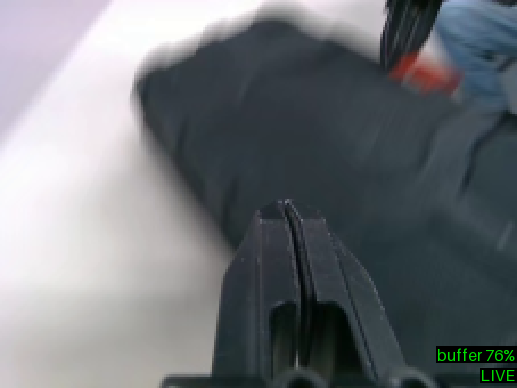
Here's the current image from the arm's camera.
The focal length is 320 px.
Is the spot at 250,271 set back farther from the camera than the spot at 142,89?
Nope
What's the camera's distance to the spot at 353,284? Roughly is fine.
62 millimetres
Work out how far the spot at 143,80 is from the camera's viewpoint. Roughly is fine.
188 millimetres
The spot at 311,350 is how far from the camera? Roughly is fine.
64 millimetres
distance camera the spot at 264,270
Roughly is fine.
64 millimetres
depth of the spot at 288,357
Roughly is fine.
62 millimetres
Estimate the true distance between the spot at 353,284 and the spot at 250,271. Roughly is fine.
20 millimetres
